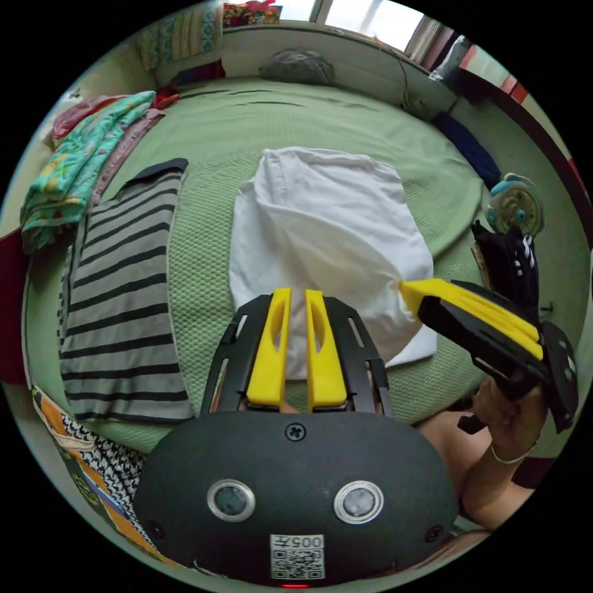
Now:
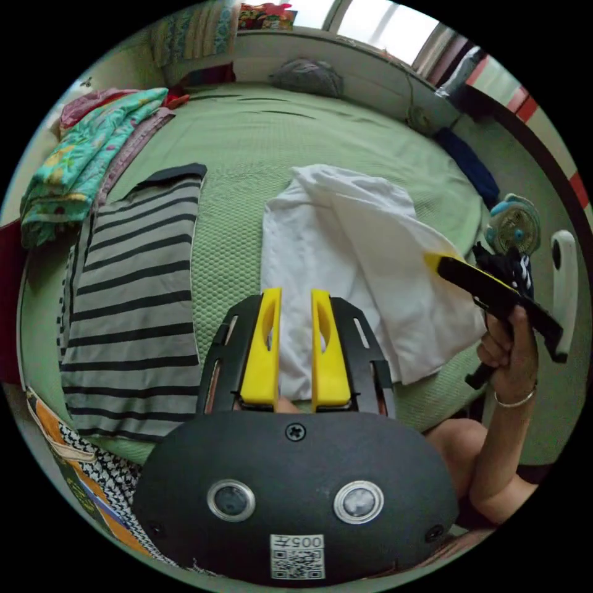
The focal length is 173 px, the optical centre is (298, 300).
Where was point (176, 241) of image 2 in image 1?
[155, 230]
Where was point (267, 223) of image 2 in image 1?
[238, 204]
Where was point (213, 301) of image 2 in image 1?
[187, 282]
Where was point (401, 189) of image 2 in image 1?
[388, 166]
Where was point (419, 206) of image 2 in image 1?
[409, 184]
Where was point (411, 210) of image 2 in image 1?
[398, 187]
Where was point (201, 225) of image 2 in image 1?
[180, 213]
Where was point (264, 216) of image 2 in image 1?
[236, 199]
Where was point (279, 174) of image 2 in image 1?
[256, 159]
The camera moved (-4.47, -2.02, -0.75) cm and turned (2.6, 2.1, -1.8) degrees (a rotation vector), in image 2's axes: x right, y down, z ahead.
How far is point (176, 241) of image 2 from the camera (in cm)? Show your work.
In image 1: (155, 230)
Lens distortion: too large to triangulate
Estimated depth ≈ 18.8 cm
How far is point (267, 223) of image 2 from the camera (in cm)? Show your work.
In image 1: (238, 204)
Lens distortion: too large to triangulate
Estimated depth ≈ 23.2 cm
